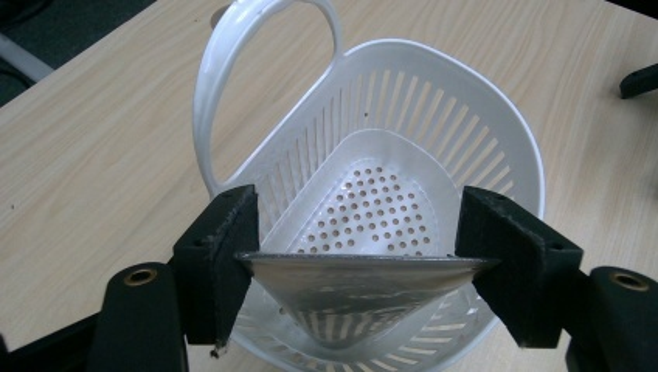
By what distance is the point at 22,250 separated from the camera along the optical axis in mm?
222

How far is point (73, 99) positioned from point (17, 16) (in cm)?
148.2

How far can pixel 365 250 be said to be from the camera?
22.4 centimetres

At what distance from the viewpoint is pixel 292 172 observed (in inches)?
7.25

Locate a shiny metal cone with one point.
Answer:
(353,298)

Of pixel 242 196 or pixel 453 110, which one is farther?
pixel 453 110

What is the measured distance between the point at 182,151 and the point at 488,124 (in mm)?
213

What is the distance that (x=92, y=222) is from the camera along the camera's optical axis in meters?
0.232

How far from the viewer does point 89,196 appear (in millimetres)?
240

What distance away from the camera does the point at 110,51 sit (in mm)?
305

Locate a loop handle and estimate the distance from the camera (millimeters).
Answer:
[213, 93], 100 millimeters

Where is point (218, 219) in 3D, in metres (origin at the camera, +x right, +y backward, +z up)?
(-0.026, -0.080, -0.008)

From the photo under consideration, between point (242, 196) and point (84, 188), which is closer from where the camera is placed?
point (242, 196)

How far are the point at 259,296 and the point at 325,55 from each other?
21.8 cm

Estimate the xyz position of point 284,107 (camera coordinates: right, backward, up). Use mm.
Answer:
(-37, -281, 66)

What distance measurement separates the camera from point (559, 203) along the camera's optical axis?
0.812ft

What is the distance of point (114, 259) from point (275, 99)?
168mm

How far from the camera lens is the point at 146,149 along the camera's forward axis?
259 millimetres

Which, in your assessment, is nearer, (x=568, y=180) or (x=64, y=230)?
(x=64, y=230)
